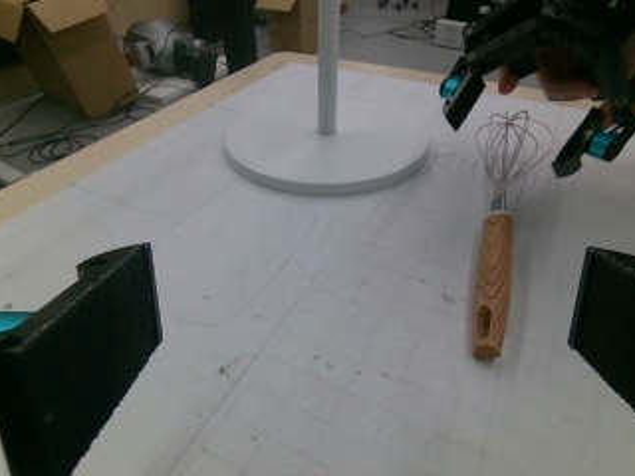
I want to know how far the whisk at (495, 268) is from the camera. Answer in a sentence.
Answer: The camera is 10.7 inches from the whisk at (495, 268).
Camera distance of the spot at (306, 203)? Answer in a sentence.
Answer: I'd say 14.5 inches.
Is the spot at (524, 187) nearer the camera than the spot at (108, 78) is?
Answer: Yes.
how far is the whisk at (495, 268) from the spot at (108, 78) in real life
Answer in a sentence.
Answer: It's about 84.4 inches.
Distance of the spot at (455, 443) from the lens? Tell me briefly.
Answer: 8.1 inches.
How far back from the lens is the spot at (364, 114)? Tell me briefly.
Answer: Maybe 19.1 inches.
